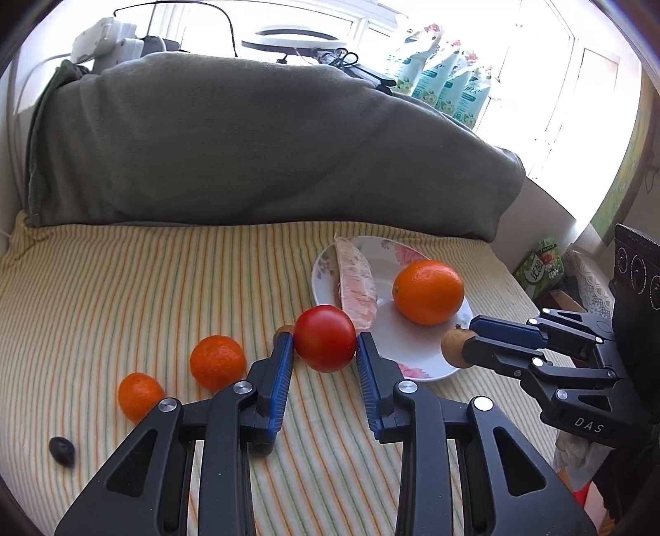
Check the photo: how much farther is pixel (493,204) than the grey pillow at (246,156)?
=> about 16.1 cm
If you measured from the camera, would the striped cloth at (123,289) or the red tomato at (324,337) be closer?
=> the red tomato
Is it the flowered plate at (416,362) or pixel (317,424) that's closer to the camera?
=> pixel (317,424)
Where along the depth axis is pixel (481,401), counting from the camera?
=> about 6.4 cm
